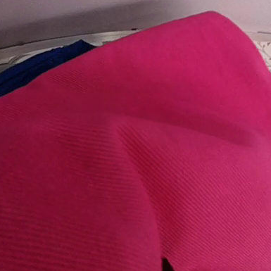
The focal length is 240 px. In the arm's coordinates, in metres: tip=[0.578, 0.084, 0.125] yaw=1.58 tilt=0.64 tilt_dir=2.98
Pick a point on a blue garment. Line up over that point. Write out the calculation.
Blue garment: at (36, 68)
Spot straight below the gripper: (125, 267)
Gap right in the image: about -0.057 m
Gap up in the image: about 0.117 m
Image right, in the arm's axes = (cos(yaw), sin(yaw)) = (cos(1.58), sin(1.58)) = (-0.009, 1.000)
Image up, in the arm's axes = (-sin(yaw), cos(yaw)) = (-1.000, -0.009)
Move = gap right * image right + gap up * image up = -0.057 * (-0.009, 1.000) + 0.117 * (-1.000, -0.009) = (-0.116, -0.058) m
New position = tip + move = (0.578, 0.084) + (-0.116, -0.058) = (0.462, 0.026) m
Distance to move = sqrt((-0.116)^2 + (-0.058)^2) = 0.130 m
Lined up already (within 0.02 m)? 0.130 >= 0.02, so no
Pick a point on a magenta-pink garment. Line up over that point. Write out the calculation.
Magenta-pink garment: at (133, 178)
Spot straight below the gripper: (125, 267)
Gap right in the image: about 0.001 m
Gap up in the image: about 0.039 m
Image right, in the arm's axes = (cos(yaw), sin(yaw)) = (cos(1.58), sin(1.58)) = (-0.009, 1.000)
Image up, in the arm's axes = (-sin(yaw), cos(yaw)) = (-1.000, -0.009)
Move = gap right * image right + gap up * image up = 0.001 * (-0.009, 1.000) + 0.039 * (-1.000, -0.009) = (-0.039, 0.001) m
New position = tip + move = (0.578, 0.084) + (-0.039, 0.001) = (0.539, 0.085) m
Distance to move = sqrt((-0.039)^2 + 0.001^2) = 0.039 m
Lined up already (within 0.02 m)? 0.039 >= 0.02, so no
